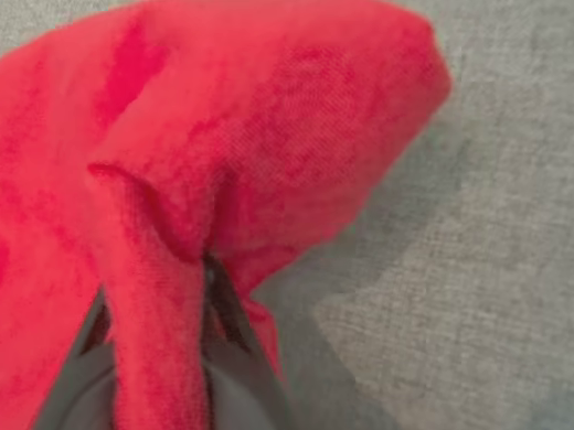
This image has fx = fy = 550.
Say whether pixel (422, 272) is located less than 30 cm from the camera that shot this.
yes
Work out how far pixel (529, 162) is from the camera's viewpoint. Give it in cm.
11.5 cm
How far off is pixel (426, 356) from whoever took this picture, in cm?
11.4 cm
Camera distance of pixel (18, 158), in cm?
12.1 cm
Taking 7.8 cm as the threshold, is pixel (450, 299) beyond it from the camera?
yes
